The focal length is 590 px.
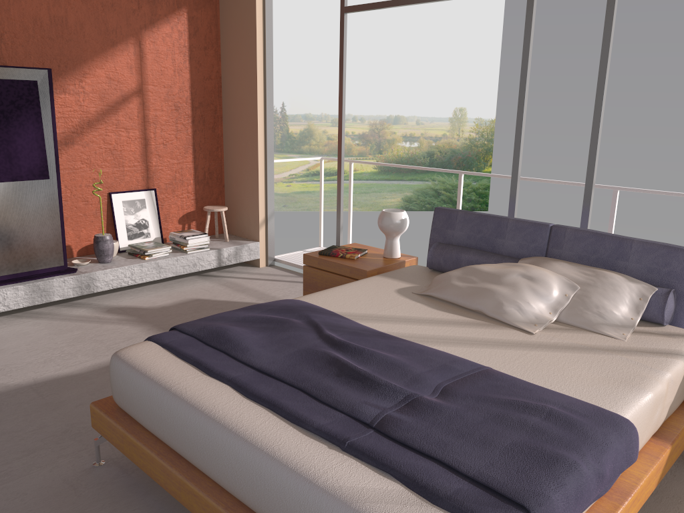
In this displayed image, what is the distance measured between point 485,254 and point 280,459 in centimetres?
222

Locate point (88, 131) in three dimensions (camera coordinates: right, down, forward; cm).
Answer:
(-220, -109, 515)

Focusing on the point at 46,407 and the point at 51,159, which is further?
the point at 51,159

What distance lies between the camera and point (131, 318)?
456 centimetres

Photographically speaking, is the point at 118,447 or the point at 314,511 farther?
the point at 118,447

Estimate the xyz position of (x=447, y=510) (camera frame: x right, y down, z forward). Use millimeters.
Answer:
(283, 678, 1581)

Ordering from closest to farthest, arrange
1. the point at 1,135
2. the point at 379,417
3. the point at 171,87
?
1. the point at 379,417
2. the point at 1,135
3. the point at 171,87

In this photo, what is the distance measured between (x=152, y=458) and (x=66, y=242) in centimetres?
349

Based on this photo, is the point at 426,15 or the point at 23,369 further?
the point at 426,15

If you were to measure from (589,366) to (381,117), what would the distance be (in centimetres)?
2089

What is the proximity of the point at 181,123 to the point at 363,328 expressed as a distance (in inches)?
148

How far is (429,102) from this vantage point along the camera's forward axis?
74.3 feet

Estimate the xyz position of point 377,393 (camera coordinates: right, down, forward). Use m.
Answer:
(0.13, 0.49, 2.13)

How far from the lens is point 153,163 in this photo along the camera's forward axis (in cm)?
564

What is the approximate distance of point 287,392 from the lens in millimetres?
2188

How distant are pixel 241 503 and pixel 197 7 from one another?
5.00 m

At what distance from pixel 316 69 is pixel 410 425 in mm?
21312

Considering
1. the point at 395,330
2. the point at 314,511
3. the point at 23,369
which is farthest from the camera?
the point at 23,369

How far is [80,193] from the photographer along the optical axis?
17.1ft

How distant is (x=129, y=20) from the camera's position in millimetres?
5234

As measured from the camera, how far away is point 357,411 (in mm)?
2023

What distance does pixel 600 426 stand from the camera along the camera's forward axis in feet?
6.53

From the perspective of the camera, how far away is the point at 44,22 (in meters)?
4.75
